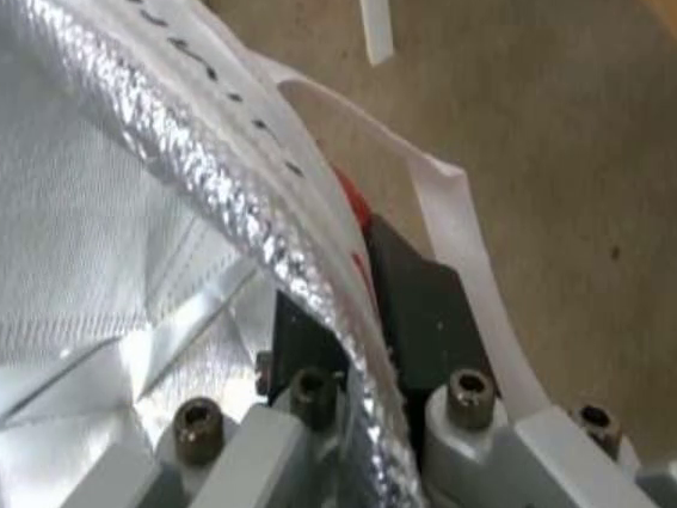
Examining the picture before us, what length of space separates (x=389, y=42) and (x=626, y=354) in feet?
1.990

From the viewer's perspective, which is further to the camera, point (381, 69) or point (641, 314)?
point (381, 69)

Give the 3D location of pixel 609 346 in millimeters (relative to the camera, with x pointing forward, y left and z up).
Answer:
(875, -397, -101)

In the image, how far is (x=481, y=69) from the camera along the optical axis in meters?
1.108

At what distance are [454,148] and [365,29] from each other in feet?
0.848

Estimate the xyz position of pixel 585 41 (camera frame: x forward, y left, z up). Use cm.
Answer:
(107.0, -45.0, 29.2)

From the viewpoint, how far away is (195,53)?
10.3 cm

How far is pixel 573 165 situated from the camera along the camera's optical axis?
99.3 centimetres

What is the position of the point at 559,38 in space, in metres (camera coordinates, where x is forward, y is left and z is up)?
(1.085, -0.408, 0.300)

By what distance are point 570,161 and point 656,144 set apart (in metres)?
0.134

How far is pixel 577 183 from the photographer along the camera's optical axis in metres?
0.979

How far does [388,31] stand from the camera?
3.729 feet

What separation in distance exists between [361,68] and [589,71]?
1.401 ft

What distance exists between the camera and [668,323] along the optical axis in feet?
2.842

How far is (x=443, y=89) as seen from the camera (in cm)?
111.5

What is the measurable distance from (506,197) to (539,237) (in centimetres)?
7.6

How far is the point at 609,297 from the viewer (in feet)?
2.956

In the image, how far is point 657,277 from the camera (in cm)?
89.3

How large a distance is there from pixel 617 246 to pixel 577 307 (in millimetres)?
101
